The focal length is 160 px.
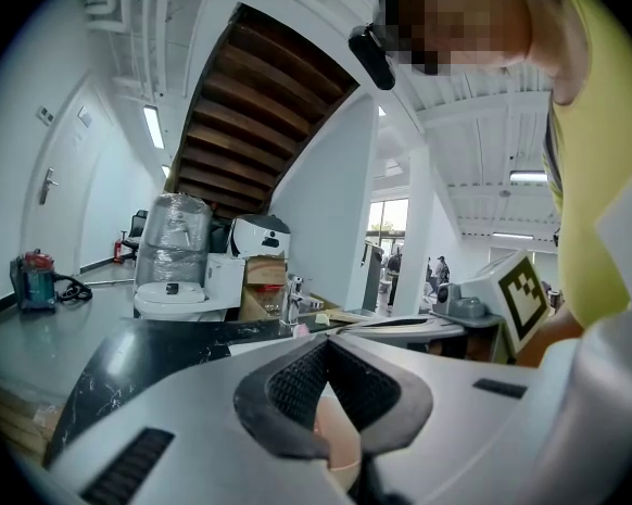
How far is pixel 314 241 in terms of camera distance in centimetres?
150.3

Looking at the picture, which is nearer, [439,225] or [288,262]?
[288,262]

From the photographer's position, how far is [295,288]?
0.540 meters

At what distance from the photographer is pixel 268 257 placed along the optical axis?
1242 millimetres

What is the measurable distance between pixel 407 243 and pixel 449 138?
157.7 cm

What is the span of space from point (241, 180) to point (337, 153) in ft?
4.354

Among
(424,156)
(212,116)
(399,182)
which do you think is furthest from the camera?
(399,182)

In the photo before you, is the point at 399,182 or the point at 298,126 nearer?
the point at 298,126

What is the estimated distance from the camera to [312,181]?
66.44 inches

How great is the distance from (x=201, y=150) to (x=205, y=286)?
154.2 cm

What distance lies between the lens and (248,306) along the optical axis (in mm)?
1089

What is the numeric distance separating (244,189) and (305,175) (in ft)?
2.923

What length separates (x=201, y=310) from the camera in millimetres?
883

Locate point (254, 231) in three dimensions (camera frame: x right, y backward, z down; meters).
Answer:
(-0.533, -1.381, -0.179)

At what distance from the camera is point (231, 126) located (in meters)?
1.340

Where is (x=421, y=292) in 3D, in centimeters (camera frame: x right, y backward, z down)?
(113.9, -154.6, 43.9)

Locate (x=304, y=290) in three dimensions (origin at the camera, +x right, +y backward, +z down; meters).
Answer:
(-0.108, -1.506, 0.355)

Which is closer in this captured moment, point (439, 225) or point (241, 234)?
point (241, 234)

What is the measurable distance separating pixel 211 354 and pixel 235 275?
0.795 meters

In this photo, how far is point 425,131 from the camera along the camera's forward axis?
4.761ft

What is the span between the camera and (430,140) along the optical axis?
5.080ft

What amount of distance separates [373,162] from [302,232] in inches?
37.01

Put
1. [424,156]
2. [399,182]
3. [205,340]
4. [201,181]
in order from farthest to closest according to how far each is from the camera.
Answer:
[399,182] → [201,181] → [424,156] → [205,340]
